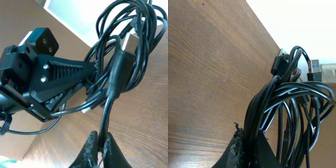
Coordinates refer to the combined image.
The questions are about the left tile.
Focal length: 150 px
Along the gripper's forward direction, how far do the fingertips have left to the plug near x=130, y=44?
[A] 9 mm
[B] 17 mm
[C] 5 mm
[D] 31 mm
[D] 31 mm
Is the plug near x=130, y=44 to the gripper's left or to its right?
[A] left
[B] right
[B] right
